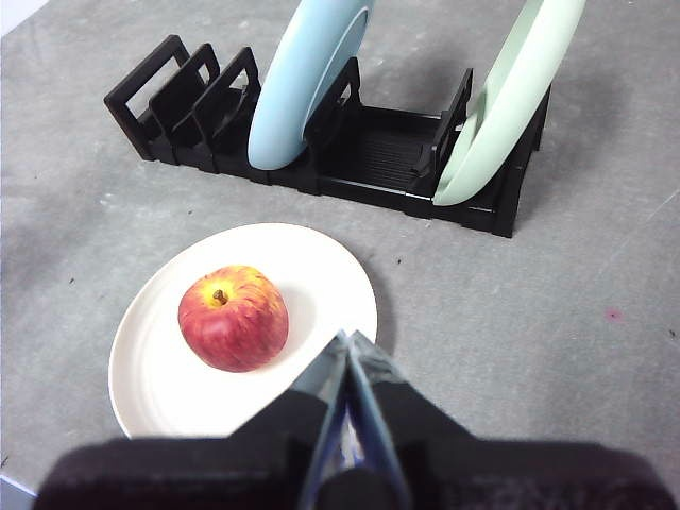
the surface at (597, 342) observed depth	13.0 inches.
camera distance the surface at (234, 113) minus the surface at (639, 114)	2.7 inches.
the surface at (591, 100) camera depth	18.6 inches.
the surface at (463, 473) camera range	2.1 inches.
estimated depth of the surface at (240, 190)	19.0 inches.
